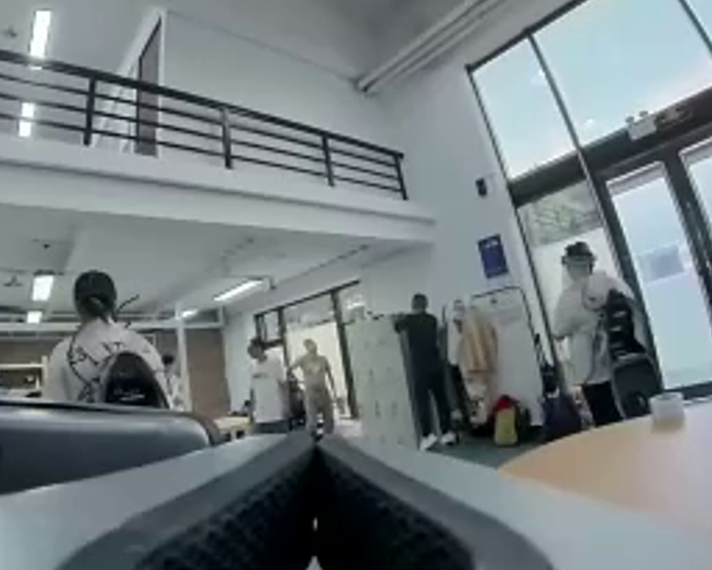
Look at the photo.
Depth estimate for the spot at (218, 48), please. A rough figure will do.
4.4 m
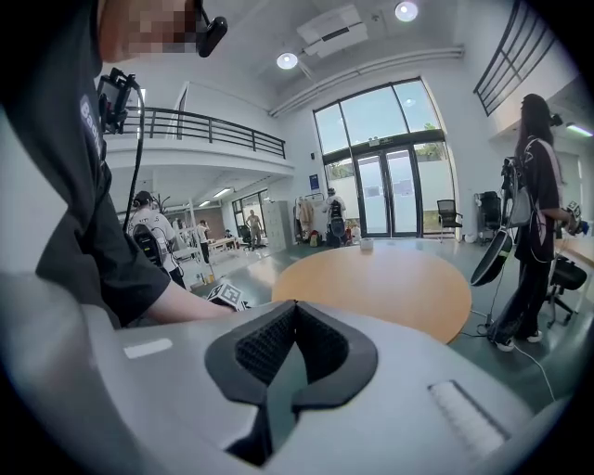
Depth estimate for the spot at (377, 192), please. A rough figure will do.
3.8 m
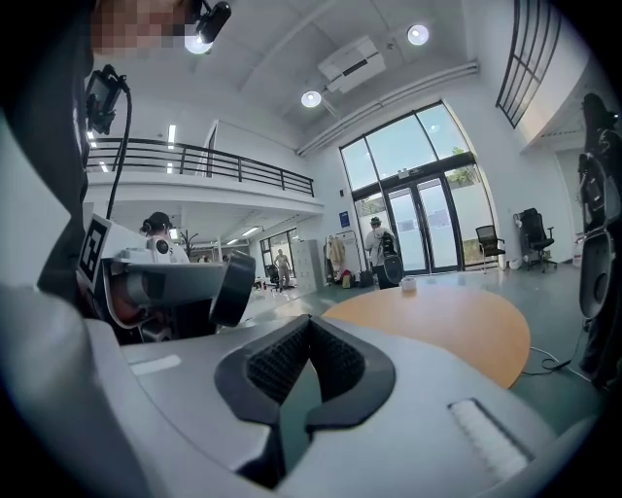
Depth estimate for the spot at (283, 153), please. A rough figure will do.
4.7 m
